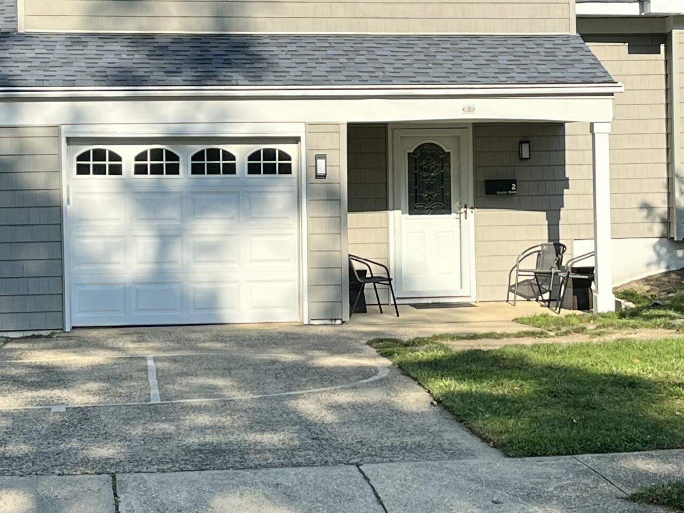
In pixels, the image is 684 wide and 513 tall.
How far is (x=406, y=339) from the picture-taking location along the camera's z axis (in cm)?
1441

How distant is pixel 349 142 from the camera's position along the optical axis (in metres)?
17.5

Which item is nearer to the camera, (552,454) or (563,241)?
(552,454)

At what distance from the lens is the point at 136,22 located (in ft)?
55.2

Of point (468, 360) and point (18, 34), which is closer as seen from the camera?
point (468, 360)

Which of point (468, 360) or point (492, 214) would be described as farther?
point (492, 214)

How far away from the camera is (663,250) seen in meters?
18.5

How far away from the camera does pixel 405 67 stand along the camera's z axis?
16.1 meters

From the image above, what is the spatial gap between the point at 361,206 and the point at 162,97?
342cm

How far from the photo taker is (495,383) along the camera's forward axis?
11118 mm

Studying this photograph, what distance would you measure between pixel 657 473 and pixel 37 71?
9.67m

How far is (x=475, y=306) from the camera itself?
57.5 feet

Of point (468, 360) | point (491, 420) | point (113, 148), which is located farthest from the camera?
point (113, 148)

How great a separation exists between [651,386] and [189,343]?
17.7ft

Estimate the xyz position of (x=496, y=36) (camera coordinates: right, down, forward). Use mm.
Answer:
(1999, -2834, 17330)

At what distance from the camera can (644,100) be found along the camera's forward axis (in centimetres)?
1833

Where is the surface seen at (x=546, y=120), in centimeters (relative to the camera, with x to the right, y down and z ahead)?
(244, -162, 1604)

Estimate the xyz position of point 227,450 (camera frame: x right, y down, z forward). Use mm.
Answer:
(-743, 1256, 9099)

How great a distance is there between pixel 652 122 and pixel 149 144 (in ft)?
22.9

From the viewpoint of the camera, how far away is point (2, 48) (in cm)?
1629

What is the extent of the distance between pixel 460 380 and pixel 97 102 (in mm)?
5993

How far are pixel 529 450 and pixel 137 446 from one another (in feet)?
8.49

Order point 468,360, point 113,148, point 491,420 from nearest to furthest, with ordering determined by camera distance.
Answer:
point 491,420
point 468,360
point 113,148
